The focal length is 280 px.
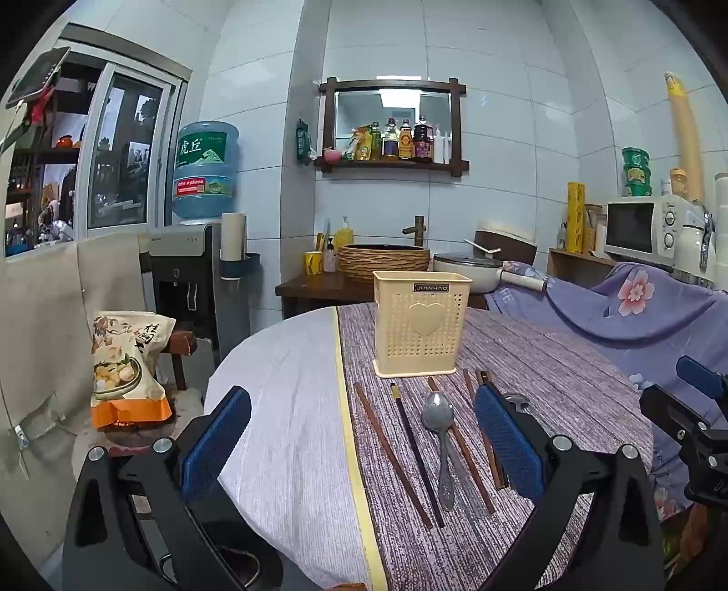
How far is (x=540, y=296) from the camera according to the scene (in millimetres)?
832

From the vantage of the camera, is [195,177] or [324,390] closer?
[324,390]

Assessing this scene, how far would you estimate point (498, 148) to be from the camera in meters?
1.155

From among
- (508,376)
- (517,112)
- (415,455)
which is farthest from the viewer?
(517,112)

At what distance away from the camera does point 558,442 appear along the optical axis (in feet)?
0.199

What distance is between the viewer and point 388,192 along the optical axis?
131.4cm

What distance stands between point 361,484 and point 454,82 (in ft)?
5.380

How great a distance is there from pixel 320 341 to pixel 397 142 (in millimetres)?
1088

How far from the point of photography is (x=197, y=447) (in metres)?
0.066

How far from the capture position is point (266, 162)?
97.3cm

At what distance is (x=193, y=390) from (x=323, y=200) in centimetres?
113.6

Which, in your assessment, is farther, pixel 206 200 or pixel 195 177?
pixel 206 200

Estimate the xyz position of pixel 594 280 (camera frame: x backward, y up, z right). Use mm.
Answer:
(-975, 122, 1082)

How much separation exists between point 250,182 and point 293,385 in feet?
3.119

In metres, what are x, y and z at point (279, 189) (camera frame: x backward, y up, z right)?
(-0.998, 0.459, -0.333)

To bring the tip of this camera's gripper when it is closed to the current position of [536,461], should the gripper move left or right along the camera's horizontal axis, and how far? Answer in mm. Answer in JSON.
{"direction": "right", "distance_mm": 49}

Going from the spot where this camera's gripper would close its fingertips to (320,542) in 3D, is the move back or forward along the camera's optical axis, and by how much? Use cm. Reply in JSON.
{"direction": "forward", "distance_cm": 2.4}

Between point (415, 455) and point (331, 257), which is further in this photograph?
point (331, 257)

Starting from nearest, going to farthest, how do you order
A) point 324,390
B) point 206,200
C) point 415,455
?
point 415,455
point 324,390
point 206,200

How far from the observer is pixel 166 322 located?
489mm

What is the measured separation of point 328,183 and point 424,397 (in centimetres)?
126.9

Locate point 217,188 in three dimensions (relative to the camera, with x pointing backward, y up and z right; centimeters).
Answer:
(-85.5, 43.1, -53.5)

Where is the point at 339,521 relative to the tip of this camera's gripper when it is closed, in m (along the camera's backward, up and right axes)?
(-0.047, -0.141, -0.020)

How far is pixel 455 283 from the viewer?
38.4cm

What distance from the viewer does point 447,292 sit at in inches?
15.25

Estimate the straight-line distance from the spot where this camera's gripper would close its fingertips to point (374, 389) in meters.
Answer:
0.269

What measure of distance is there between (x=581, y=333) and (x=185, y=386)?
1.110 meters
